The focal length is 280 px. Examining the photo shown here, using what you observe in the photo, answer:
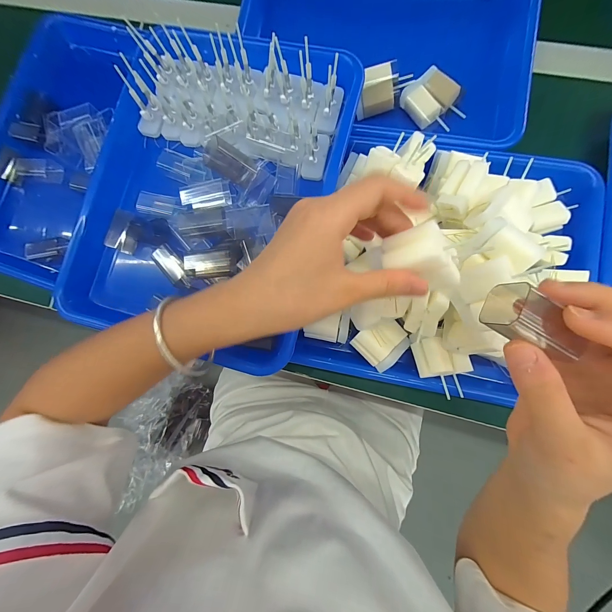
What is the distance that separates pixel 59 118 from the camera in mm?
353

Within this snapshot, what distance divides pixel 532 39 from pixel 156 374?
509mm

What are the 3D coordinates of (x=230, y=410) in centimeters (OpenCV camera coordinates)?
(-12.2, 17.0, 45.5)

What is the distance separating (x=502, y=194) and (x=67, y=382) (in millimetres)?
377

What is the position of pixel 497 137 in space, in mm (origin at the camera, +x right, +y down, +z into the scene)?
(205, -180, 301)

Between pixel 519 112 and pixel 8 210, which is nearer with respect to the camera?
pixel 519 112

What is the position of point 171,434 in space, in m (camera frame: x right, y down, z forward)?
(-0.409, 0.390, 0.852)

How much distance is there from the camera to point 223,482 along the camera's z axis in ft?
0.71

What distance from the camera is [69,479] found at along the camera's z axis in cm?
18.4

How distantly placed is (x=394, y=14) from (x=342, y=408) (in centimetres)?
57.0

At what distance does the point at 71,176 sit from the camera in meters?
0.37

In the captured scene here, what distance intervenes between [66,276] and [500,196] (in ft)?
1.35

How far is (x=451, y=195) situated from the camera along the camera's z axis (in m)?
0.25

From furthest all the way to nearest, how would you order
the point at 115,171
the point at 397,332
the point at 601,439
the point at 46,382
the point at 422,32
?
the point at 422,32 > the point at 115,171 > the point at 397,332 > the point at 46,382 > the point at 601,439

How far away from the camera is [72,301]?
0.29 m

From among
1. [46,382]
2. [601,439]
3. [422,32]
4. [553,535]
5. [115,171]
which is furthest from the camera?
[422,32]

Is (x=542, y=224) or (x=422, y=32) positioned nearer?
(x=542, y=224)

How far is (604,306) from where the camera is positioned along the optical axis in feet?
0.43

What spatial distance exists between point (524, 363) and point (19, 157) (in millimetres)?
590

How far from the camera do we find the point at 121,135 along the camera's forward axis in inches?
12.11

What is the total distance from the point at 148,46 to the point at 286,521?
484 mm

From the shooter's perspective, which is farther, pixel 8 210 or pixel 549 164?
pixel 8 210

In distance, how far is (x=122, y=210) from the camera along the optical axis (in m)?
0.32
